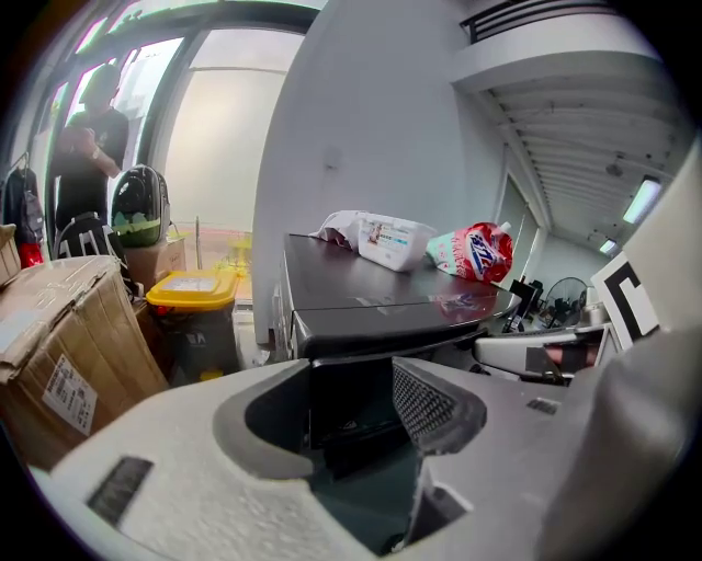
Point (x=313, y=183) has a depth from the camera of 814 mm.
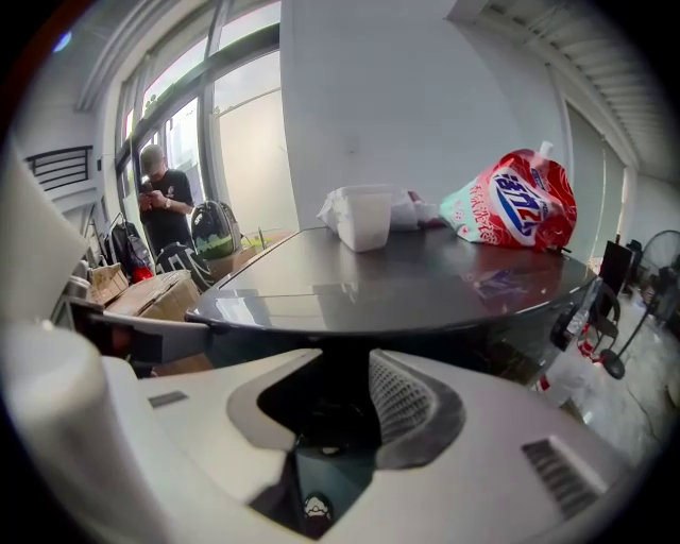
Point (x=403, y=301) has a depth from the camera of 123 mm.
